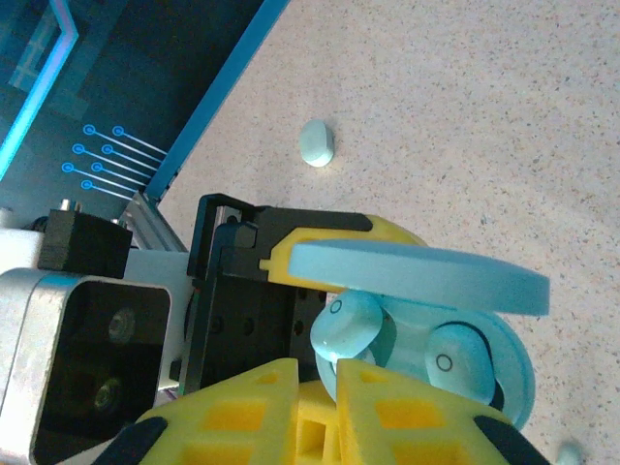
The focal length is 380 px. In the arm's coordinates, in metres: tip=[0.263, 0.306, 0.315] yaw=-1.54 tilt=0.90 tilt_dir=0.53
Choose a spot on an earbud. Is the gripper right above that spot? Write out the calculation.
Earbud: pixel (457, 358)
Going straight down, the gripper lands at: (490, 359)
Gap right in the image ≈ 0.030 m (measured parallel to the ground, though from here the point appears left of the landing spot)
Gap up in the image ≈ 0.004 m
Image right, in the arm's axes = (cos(yaw), sin(yaw)) = (cos(-1.54), sin(-1.54)) = (0.031, -1.000)
Image up, in the arm's axes = (-sin(yaw), cos(yaw)) = (1.000, 0.031)
Move = gap right × image right + gap up × image up = 0.030 × (0.031, -1.000) + 0.004 × (1.000, 0.031) = (0.005, -0.030) m
Goal = tip + move = (0.263, 0.306) + (0.005, -0.030) = (0.268, 0.276) m
Distance to move = √(0.005² + (-0.030)²) = 0.030 m
Lined up (within 0.02 m)? 0.030 ≥ 0.02, so no
